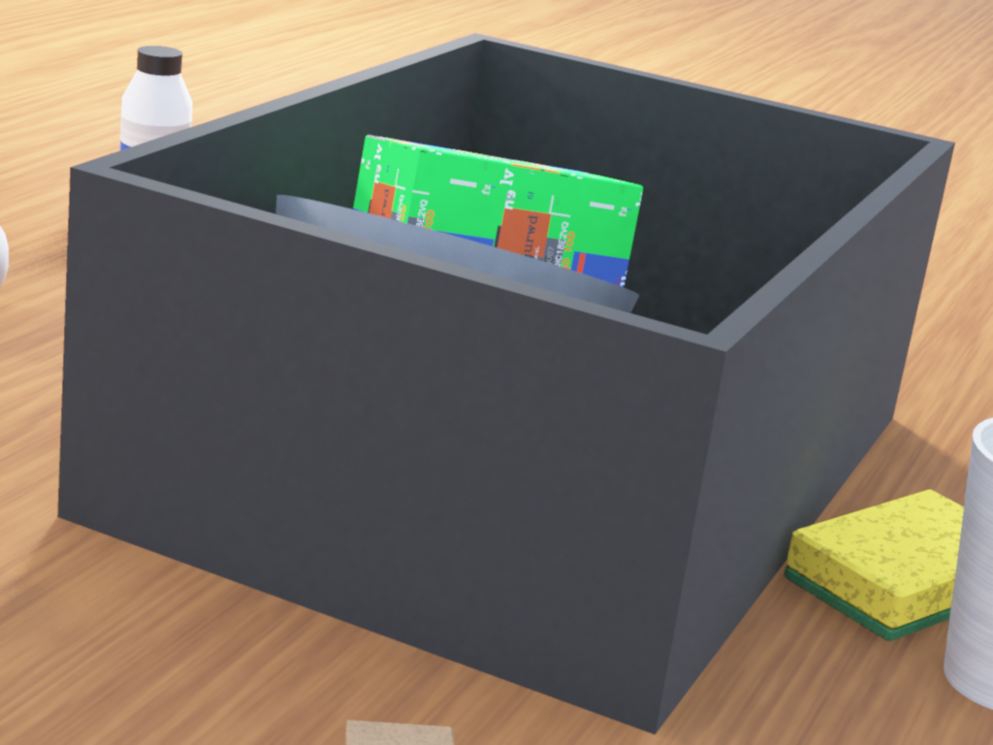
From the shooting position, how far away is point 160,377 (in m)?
0.81

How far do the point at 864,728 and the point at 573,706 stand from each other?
124 mm

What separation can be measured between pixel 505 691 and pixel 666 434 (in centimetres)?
13.9

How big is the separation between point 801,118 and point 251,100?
25.51 inches

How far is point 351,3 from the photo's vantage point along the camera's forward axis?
6.477ft

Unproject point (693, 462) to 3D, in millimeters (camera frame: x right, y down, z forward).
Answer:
(76, 34, 709)

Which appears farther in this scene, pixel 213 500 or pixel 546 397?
pixel 213 500

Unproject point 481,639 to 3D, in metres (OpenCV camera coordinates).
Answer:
(-0.006, 0.112, 0.777)

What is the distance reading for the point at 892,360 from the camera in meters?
1.04

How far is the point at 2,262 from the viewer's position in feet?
3.41

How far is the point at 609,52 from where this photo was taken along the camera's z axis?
190.8 centimetres

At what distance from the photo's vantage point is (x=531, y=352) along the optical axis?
28.53 inches

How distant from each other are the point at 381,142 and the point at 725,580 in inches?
10.35

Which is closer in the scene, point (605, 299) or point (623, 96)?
point (605, 299)

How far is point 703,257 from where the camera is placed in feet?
3.62

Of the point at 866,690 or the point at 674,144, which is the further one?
the point at 674,144

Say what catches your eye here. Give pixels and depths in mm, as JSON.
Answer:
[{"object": "sponge", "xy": [883, 563], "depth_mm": 864}]

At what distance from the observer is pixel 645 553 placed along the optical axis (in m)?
0.73
